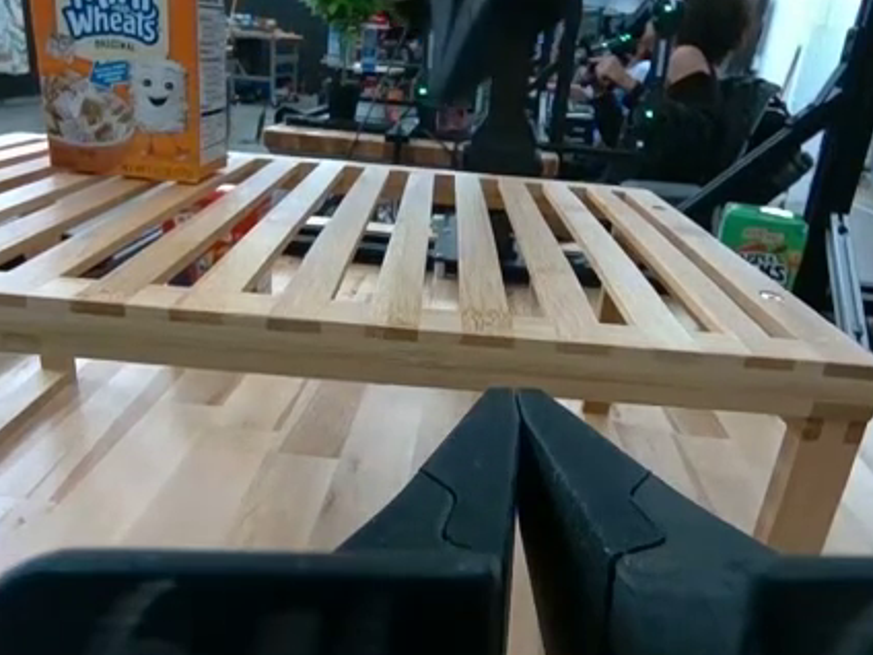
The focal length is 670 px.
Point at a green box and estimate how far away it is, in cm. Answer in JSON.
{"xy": [764, 233], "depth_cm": 63.2}
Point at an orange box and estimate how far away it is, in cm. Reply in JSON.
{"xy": [128, 11], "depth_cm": 29.3}
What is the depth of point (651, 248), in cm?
28.1
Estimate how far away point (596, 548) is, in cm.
6.3
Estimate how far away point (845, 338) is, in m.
0.212
